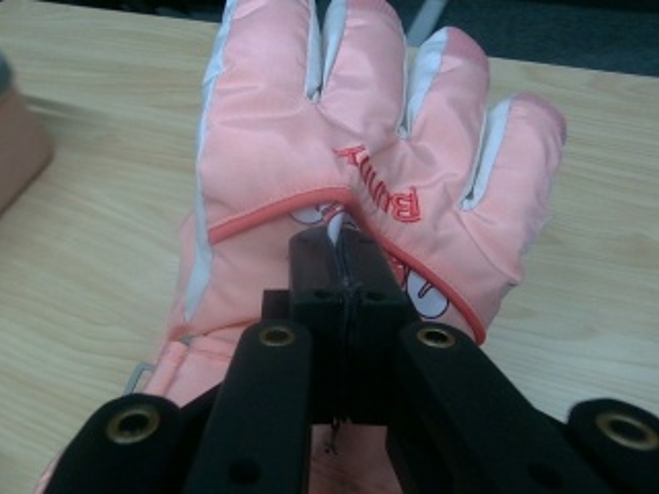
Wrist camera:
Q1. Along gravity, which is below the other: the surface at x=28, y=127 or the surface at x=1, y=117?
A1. The surface at x=28, y=127 is lower.

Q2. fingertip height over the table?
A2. I'd estimate 15.7 cm.

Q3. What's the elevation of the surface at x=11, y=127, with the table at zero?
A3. Its height is 4.9 cm.

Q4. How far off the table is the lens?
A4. The camera is at 25.4 cm.

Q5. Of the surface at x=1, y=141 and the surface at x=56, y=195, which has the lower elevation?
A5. It's the surface at x=56, y=195.

